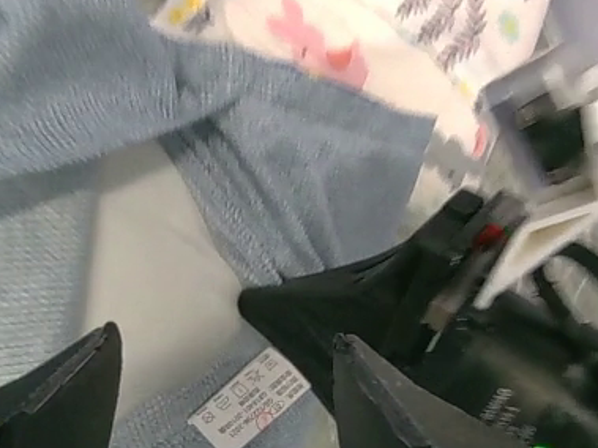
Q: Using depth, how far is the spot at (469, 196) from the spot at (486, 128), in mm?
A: About 271 millimetres.
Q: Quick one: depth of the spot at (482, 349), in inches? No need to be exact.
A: About 8 inches.
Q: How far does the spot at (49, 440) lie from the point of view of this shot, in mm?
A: About 95 millimetres.
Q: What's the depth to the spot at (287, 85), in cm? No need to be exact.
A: About 29 centimetres.
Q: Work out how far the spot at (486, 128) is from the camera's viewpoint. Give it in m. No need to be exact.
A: About 0.49 metres.
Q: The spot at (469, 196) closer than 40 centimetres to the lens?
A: Yes.
